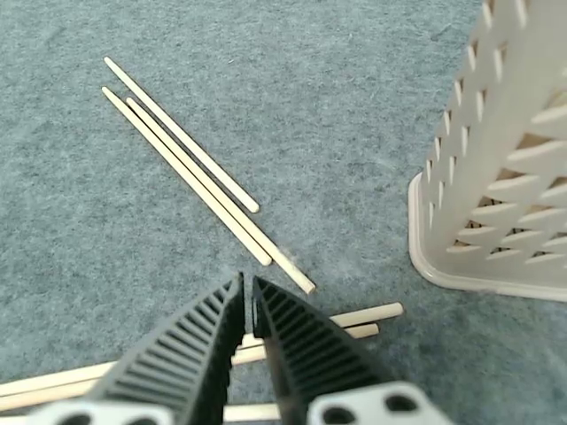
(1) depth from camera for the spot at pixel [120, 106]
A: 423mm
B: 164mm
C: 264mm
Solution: C
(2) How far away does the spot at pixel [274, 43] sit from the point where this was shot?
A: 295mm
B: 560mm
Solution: A
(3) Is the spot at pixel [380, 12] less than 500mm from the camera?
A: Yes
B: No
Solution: A
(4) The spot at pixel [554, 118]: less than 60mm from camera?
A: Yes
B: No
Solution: B
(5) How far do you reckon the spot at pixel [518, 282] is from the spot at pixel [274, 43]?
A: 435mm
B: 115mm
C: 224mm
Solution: C
